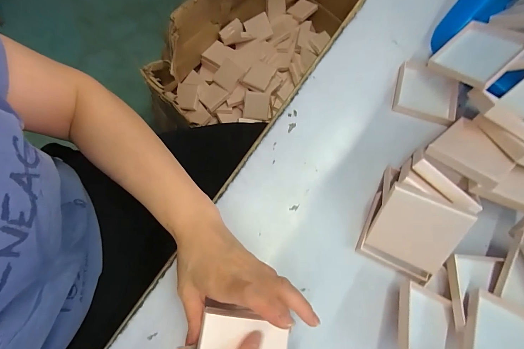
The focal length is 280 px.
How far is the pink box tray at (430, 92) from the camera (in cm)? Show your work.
Edges: (396, 84), (457, 101)
Actual span ≈ 8.5 cm
Span in pixels = √((457 - 396)² + (101 - 84)²) = 63 px
Depth = focal length × actual span / span in pixels = 280 × 8.5 / 63 = 37.8 cm
